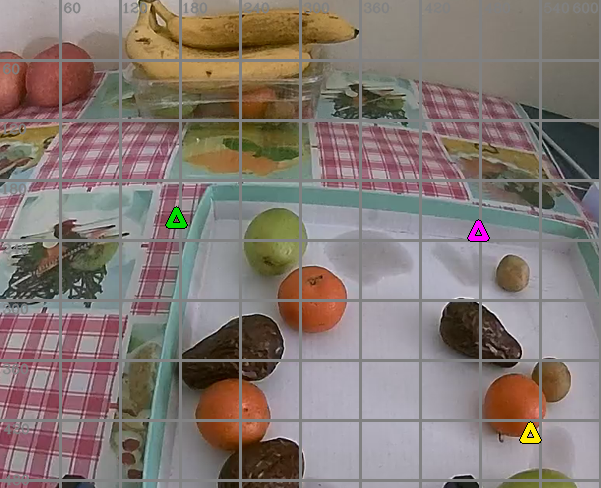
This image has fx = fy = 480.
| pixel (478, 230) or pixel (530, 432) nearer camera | pixel (530, 432) |
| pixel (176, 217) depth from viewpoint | 34.0 centimeters |
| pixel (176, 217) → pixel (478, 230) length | 22.1 centimeters |
